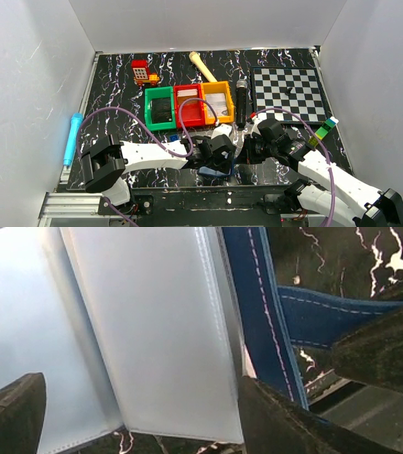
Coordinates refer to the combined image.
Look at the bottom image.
To be in line with the card holder at 251,253, the fingertips should slide 3.2 centimeters to the right.
The approach depth from the fingertips to the card holder at 251,253 is about 1.5 centimeters.
